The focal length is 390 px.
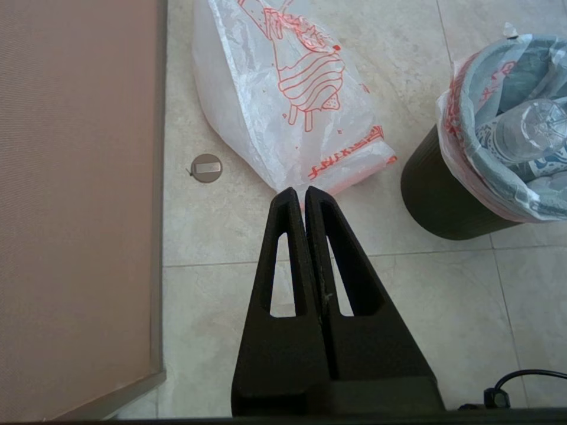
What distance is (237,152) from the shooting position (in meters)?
0.68

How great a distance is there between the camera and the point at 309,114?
2.240 feet

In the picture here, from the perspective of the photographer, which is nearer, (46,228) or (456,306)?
(46,228)

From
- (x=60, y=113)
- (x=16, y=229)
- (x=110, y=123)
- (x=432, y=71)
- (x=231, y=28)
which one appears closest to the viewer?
(x=16, y=229)

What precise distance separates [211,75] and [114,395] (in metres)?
0.52

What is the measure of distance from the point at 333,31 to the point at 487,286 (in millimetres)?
624

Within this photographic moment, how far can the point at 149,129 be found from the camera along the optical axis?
0.64 metres

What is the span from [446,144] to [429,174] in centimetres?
11.3

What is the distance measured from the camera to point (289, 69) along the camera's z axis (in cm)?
68.7

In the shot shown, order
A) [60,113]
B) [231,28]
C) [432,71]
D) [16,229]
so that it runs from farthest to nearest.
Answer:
[432,71] > [231,28] > [60,113] > [16,229]

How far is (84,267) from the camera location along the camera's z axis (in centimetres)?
40.0

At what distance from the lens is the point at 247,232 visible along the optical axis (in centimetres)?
68.9

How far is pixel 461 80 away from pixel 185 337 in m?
0.55

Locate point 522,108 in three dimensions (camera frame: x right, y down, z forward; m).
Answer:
(0.266, -0.116, 0.433)

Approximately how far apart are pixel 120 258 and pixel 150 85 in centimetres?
34.4

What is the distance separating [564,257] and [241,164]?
635 mm

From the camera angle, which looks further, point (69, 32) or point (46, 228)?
point (69, 32)

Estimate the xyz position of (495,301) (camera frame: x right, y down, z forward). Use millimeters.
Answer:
(381, 162, 696)

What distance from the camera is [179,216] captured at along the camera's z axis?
685mm

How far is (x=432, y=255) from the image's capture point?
2.334 feet

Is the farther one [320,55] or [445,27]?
[445,27]

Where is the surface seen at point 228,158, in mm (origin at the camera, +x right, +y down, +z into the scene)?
(-106, -104, 737)

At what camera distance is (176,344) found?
24.08 inches
